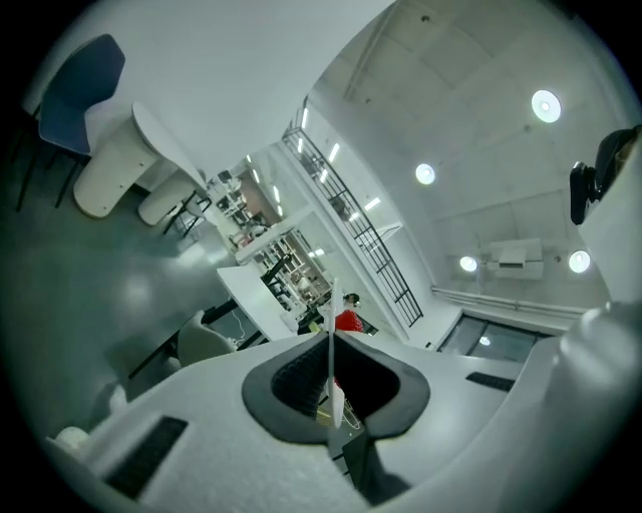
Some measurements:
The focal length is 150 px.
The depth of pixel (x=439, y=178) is 394.3 cm.
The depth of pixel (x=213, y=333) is 40.4 cm.
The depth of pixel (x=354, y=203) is 503.8 cm.
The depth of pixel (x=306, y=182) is 407.4 cm.
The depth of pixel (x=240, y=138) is 163.3 cm.
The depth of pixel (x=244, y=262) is 397.6 cm.
